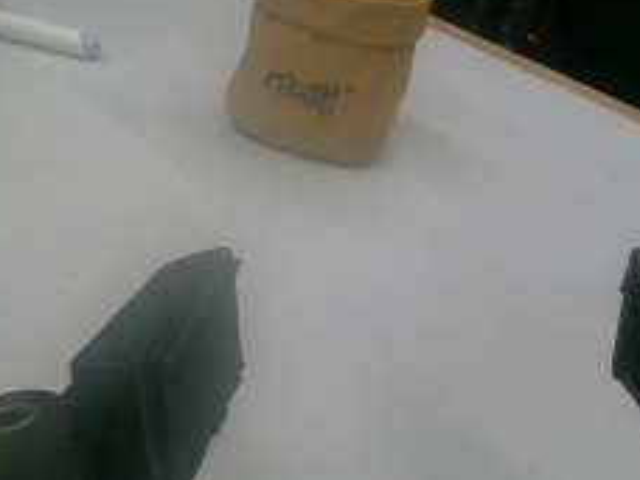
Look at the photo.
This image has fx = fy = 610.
camera-to-surface at [43, 74] distance	12 in
sensor-to-pot at [329, 54] distance	10 in
the surface at [635, 206] distance from viewpoint	12 in
